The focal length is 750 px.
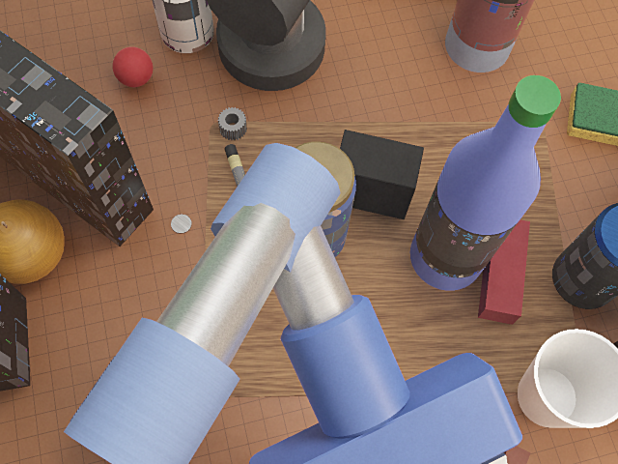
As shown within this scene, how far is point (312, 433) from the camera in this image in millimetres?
481

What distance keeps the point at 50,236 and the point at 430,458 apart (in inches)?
16.72

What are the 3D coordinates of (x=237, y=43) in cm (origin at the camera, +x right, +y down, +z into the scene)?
(-7.8, -20.4, 81.6)

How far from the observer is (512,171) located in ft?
1.793

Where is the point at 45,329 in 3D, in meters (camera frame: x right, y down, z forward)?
(-0.254, 0.094, 0.728)

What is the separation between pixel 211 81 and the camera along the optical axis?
83.8 cm

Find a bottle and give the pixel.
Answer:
(484,190)

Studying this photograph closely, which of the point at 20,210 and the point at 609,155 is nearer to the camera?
the point at 20,210

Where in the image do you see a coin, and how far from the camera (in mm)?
(181, 223), 771 mm

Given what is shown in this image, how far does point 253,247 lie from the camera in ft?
1.320

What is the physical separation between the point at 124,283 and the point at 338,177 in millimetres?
255

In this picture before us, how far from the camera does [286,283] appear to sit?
1.452ft

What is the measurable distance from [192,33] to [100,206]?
0.805 ft

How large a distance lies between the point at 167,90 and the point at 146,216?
15.4 centimetres

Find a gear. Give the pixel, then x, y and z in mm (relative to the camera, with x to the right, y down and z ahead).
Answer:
(232, 118), at (-83, -122, 808)

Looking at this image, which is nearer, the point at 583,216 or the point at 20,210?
the point at 20,210

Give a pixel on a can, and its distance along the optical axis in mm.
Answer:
(610,255), 640 mm

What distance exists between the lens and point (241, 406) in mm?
705

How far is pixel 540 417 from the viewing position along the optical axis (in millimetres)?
664

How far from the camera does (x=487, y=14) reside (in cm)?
76.4
